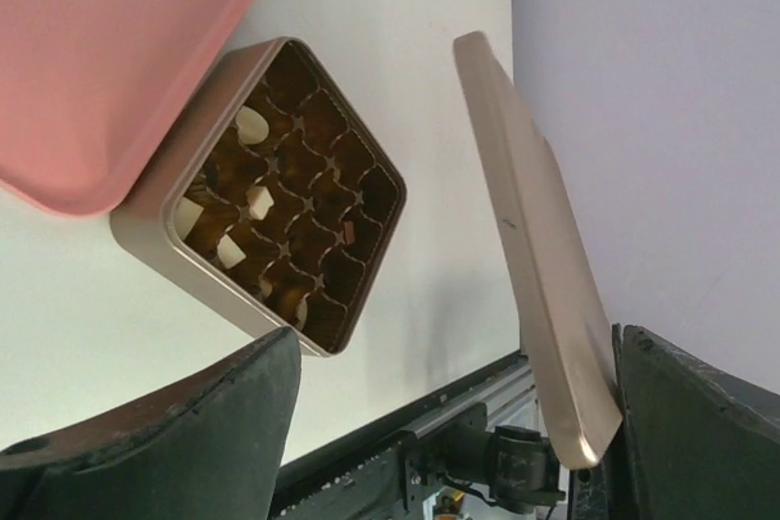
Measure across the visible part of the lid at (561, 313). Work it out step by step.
Actual span: about 16.6 cm
Endpoints: (499, 64), (598, 462)
Apparent span = sqrt((598 - 499)^2 + (462 - 64)^2) = 410 px
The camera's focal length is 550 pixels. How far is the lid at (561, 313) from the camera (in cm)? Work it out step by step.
Depth = focal length * actual span / apparent span = 550 * 16.6 / 410 = 22.3 cm
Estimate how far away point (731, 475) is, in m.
0.084
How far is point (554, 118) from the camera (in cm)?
90.4
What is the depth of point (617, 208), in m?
0.873
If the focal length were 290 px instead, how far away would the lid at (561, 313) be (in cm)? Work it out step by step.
Depth = focal length * actual span / apparent span = 290 * 16.6 / 410 = 11.7 cm
